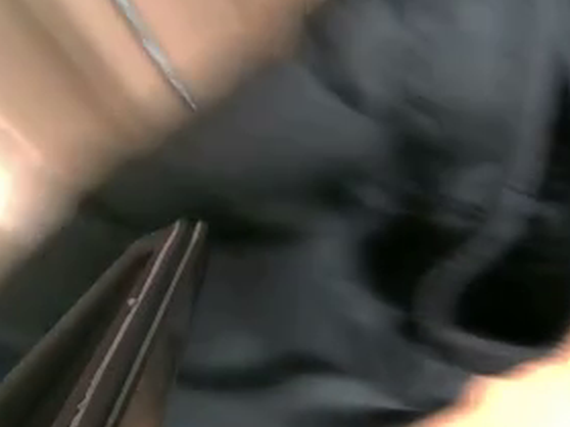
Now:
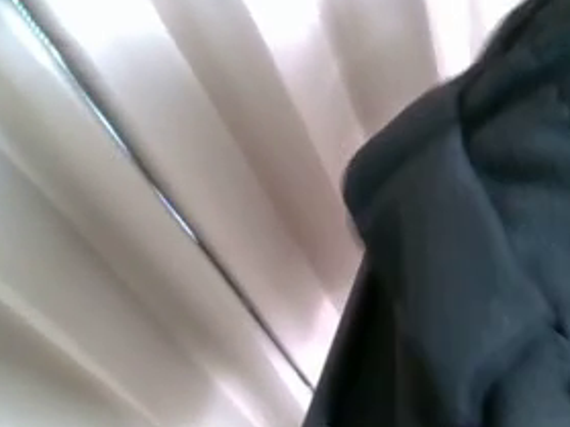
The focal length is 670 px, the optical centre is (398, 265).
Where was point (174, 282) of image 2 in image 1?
[104, 41]
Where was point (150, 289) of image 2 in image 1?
[74, 41]
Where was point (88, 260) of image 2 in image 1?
out of view
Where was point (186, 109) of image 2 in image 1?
out of view
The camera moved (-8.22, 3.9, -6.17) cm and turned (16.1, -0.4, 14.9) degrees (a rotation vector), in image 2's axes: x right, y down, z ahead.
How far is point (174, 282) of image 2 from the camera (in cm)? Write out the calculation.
Match in image 1: (104, 41)
Lens distortion: small
With the camera's turn undone = (104, 41) rotated by (-16.1, 0.4, -14.9) degrees = (98, 313)
Shift in x = 98 - 174 = -76 px
Pixels from centre = 98 - 398 = -300 px
Depth = (focal length × move right - pixels from centre × move ahead) / shift = (670 × (-8.22) - (-300) × (-6.17)) / (-76) = (-5507.4 - 1851) / (-76) = -7358.4 / (-76) = 96.8 cm
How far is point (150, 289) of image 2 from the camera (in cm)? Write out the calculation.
Match in image 1: (74, 41)
Lens distortion: small
With the camera's turn undone = (74, 41) rotated by (-16.1, 0.4, -14.9) degrees = (70, 321)
Shift in x = 70 - 150 = -80 px
Pixels from centre = 70 - 398 = -328 px
Depth = (focal length × move right - pixels from centre × move ahead) / shift = (670 × (-8.22) - (-328) × (-6.17)) / (-80) = (-5507.4 - 2023.76) / (-80) = -7531.16 / (-80) = 94.1 cm
